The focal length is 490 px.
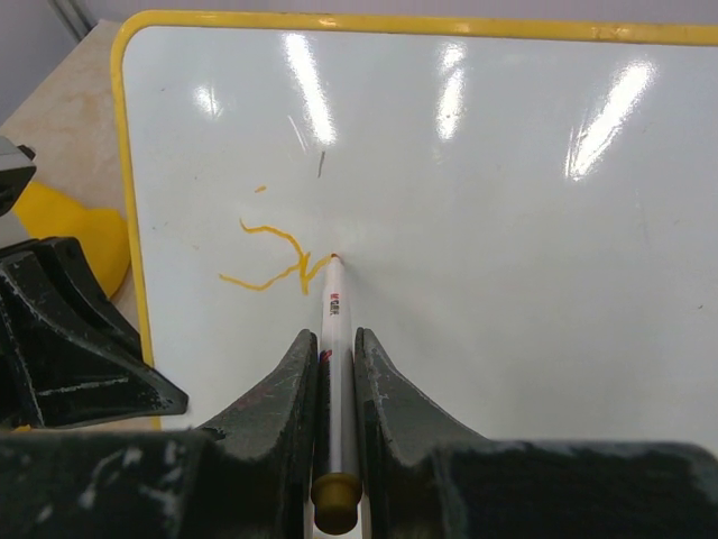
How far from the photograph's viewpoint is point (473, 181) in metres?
0.186

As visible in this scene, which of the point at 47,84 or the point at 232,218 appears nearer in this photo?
the point at 232,218

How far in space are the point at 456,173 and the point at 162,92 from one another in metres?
0.132

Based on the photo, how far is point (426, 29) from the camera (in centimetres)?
17.2

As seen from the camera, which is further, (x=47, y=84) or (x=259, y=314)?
(x=47, y=84)

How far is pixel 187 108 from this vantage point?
0.689 feet

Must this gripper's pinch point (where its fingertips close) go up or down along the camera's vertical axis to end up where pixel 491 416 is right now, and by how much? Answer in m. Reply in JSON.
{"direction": "down", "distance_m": 0.045}

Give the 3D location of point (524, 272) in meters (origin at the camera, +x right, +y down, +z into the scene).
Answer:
(0.065, 0.001, 0.192)

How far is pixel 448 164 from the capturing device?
7.35 inches

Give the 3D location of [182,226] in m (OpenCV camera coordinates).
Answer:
(-0.085, -0.021, 0.233)

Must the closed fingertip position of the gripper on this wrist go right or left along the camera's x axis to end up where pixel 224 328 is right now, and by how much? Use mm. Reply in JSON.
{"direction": "left", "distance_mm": 63}

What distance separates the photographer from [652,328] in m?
0.185

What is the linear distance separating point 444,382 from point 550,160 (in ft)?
0.346

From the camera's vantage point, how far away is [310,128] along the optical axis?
19.8cm

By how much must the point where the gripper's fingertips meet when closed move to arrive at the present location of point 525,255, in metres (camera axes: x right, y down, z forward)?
(0.070, -0.027, 0.041)

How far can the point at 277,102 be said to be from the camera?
7.79 inches

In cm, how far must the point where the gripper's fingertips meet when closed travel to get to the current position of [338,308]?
1.8

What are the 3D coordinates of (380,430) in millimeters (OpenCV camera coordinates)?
(3, 25, 77)

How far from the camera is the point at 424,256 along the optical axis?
202 mm

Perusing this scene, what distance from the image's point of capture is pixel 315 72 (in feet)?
0.621

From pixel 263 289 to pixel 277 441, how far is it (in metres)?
0.168

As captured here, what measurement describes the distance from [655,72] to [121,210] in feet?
1.506

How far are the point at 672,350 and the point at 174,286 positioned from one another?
0.225 meters

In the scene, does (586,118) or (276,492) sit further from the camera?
(586,118)

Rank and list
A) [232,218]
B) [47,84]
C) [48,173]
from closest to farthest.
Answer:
[232,218], [48,173], [47,84]

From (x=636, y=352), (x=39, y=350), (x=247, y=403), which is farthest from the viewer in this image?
(x=39, y=350)

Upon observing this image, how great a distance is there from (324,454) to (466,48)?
14.4 centimetres
